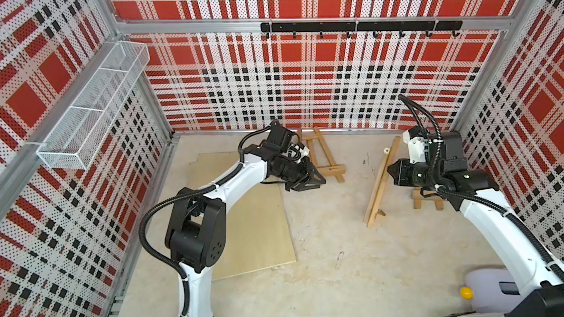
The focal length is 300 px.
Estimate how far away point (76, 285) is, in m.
0.763
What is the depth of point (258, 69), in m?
1.066
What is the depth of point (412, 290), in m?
0.848
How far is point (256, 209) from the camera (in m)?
0.989
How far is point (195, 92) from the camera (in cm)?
112.8
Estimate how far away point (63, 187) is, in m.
0.728
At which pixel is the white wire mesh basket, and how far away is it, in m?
(71, 142), 0.695 m
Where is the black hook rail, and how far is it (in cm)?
(293, 26), 89.8 cm
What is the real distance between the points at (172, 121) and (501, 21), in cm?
119.3
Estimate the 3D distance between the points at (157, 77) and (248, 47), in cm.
35.2
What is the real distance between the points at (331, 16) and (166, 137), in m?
0.801
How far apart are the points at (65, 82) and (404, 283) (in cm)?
103.0
